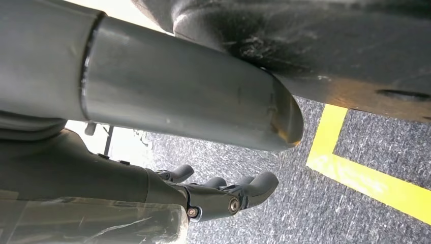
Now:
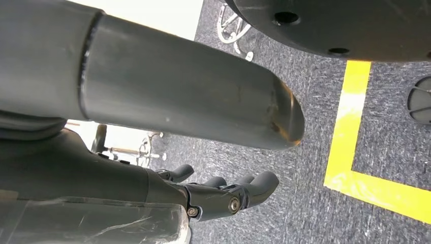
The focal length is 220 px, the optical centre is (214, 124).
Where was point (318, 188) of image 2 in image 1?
[301, 167]
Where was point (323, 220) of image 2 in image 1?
[301, 196]
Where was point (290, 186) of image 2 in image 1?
[276, 163]
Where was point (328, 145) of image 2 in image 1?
[315, 127]
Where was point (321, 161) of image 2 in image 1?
[306, 143]
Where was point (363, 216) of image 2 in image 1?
[336, 195]
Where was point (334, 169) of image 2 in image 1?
[317, 151]
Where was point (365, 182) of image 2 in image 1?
[343, 166]
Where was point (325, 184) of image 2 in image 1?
[307, 164]
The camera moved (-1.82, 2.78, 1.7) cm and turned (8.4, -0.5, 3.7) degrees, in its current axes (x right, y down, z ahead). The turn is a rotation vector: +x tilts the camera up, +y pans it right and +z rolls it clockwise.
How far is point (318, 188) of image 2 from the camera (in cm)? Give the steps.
Same point in image 1: (301, 167)
Lens distortion: small
With the camera's turn undone = (301, 167) rotated by (-8.4, 0.5, -3.7) degrees = (310, 196)
Parallax in x = 310 - 318 = -8 px, too small to triangulate
Estimated depth ≈ 66.2 cm
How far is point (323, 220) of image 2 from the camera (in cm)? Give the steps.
Same point in image 1: (301, 196)
Lens distortion: small
With the camera's turn undone = (301, 196) rotated by (-8.4, 0.5, -3.7) degrees = (314, 228)
Parallax in x = 314 - 323 = -9 px, too small to triangulate
Estimated depth ≈ 64.1 cm
